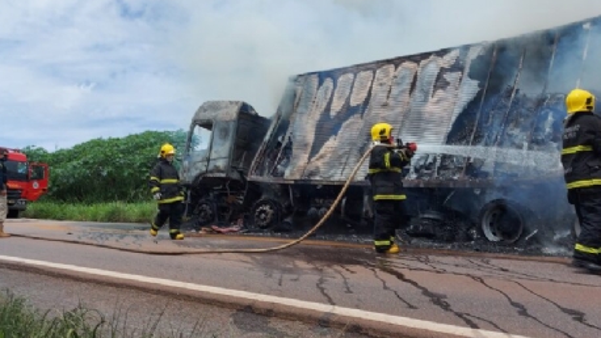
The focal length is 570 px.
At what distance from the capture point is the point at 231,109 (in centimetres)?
1252

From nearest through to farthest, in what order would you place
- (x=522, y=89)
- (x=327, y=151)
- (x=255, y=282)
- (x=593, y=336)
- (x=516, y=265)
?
(x=593, y=336)
(x=255, y=282)
(x=516, y=265)
(x=522, y=89)
(x=327, y=151)

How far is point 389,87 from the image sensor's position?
1034 cm

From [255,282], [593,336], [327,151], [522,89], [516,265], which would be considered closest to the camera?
[593,336]

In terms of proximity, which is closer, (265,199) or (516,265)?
(516,265)

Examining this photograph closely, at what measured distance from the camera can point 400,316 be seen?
3680mm

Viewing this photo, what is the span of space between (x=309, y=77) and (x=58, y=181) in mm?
18076

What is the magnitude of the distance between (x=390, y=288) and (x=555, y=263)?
2603 mm

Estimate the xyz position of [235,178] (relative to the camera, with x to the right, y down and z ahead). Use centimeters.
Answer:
(-140, 21, 1223)

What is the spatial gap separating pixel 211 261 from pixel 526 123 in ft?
16.5

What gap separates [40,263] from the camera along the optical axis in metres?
5.74

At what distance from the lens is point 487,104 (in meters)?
9.00

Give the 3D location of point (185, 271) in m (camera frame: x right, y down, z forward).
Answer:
(-1.11, 1.00, 5.47)

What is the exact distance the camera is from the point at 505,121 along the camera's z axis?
28.5 ft

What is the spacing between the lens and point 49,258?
629 centimetres

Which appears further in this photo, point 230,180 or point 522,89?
point 230,180

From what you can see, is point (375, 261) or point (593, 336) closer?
point (593, 336)

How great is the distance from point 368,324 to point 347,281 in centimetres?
167

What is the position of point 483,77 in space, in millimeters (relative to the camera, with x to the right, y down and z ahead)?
(2860, -1429, 9165)

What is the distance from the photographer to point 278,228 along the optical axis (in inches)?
448

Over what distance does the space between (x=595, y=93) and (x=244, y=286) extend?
18.9 ft

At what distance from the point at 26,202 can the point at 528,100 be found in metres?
18.1

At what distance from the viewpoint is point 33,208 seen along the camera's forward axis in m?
21.6
